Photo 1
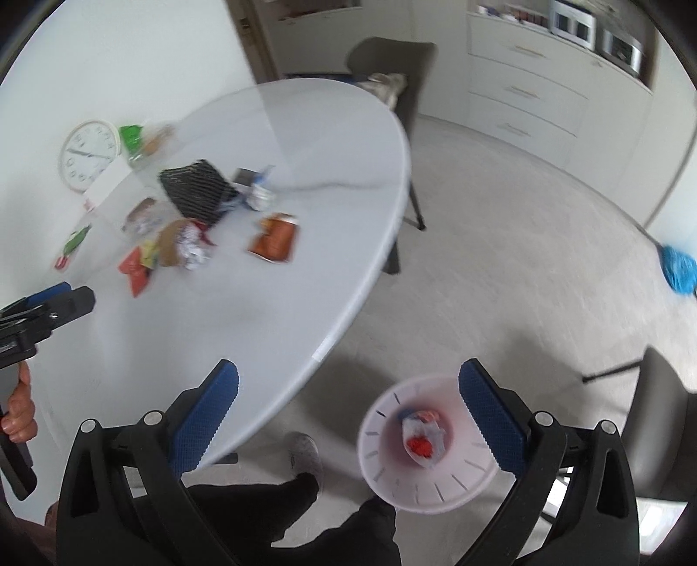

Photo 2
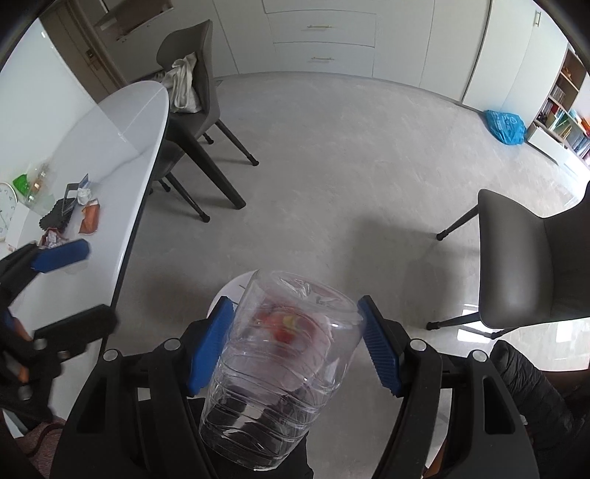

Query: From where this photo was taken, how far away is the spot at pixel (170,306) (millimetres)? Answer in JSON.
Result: {"answer_mm": 987}
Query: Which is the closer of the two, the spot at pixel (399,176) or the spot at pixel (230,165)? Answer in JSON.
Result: {"answer": "spot at pixel (399,176)"}
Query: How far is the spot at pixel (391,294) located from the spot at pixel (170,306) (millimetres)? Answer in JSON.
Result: {"answer_mm": 1042}
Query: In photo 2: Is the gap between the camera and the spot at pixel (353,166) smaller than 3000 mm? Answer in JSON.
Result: {"answer": true}
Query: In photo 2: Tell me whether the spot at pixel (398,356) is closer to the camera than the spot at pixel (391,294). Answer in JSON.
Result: {"answer": true}
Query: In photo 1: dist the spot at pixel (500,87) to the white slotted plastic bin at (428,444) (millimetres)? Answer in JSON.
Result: {"answer_mm": 1912}
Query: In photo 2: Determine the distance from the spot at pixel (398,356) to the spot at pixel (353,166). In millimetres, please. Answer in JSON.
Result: {"answer_mm": 1195}
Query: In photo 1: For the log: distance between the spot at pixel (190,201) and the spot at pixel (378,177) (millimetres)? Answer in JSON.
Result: {"answer_mm": 283}
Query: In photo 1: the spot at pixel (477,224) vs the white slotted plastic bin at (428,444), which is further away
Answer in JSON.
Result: {"answer": "spot at pixel (477,224)"}
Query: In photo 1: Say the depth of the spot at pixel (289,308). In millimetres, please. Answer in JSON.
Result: {"answer_mm": 280}
